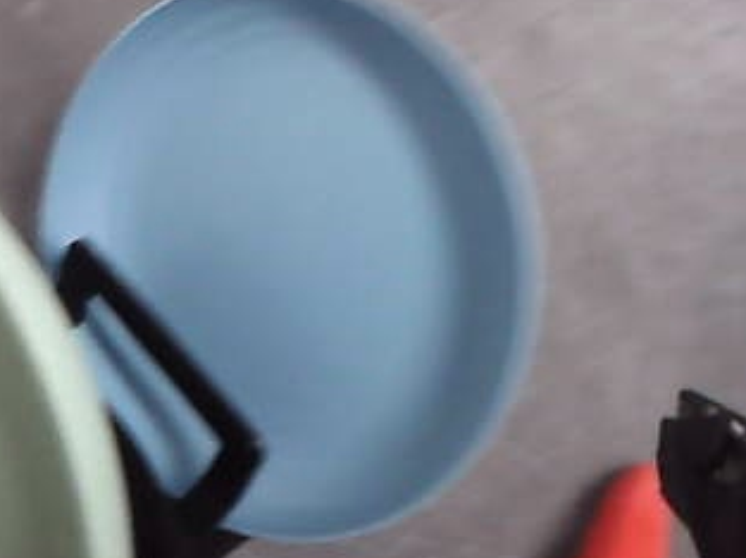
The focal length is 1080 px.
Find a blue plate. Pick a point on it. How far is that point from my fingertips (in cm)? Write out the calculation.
Where the fingertips would meet: at (305, 432), depth ≈ 13.3 cm
Blue plate: at (291, 170), depth ≈ 39.5 cm
Ahead = object depth - fingertip depth = 39.5 - 13.3 = 26.2 cm
Right of the fingertips ≈ -0.5 cm
Down from the fingertips ≈ -4.3 cm
Straight-line distance = √(ahead² + right² + down²) = √(26.2² + (-0.5)² + (-4.3)²) = 26.6 cm
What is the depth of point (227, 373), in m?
0.409
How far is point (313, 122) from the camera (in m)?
0.388
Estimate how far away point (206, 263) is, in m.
0.414
